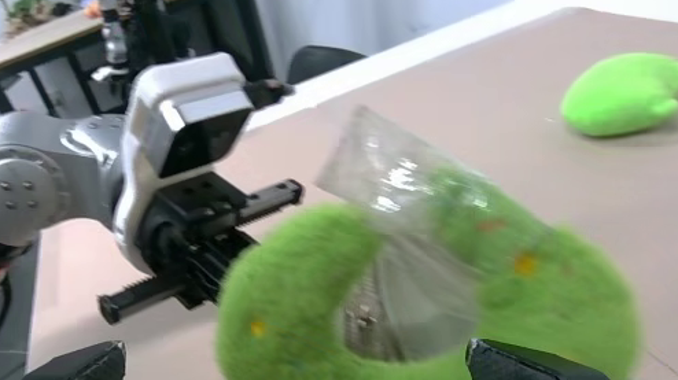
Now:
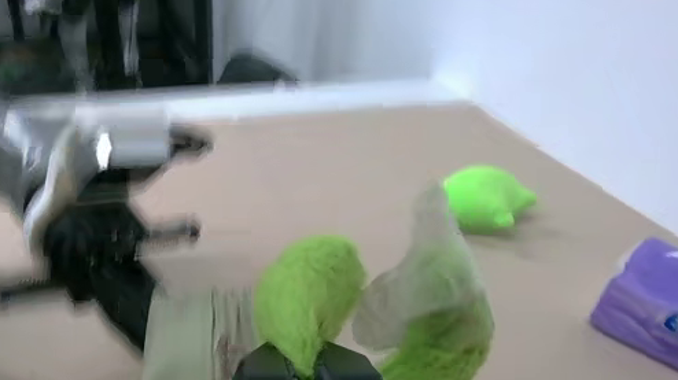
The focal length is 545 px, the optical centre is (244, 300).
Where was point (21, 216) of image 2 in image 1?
[111, 224]
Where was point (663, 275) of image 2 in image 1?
out of view
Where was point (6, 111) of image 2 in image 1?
[74, 122]
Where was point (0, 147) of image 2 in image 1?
[73, 153]
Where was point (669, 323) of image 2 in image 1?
out of view
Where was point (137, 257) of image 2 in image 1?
[240, 227]
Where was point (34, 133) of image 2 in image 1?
[105, 132]
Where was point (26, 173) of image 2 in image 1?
[105, 173]
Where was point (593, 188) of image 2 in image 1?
out of view
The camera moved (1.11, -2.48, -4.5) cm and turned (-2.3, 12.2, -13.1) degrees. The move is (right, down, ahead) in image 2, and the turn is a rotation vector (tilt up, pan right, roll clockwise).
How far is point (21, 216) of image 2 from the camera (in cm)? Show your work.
In image 1: (111, 224)
Lens distortion: small
Without the rotation = (111, 224) rotated by (2.3, -12.2, 13.1) degrees = (5, 150)
Shift in y = 150 - 216 = -66 px
Pixels from centre = 150 - 300 = -150 px
Depth = (focal length · move down - pixels from centre · move ahead) / shift = (545 · (-2.48) - (-150) · (-4.5)) / (-66) = (-1351.6 - 675) / (-66) = -2026.6 / (-66) = 30.7 cm
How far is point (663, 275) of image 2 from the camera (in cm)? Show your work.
In image 1: out of view, so can't triangulate
Depth ≈ 41.8 cm
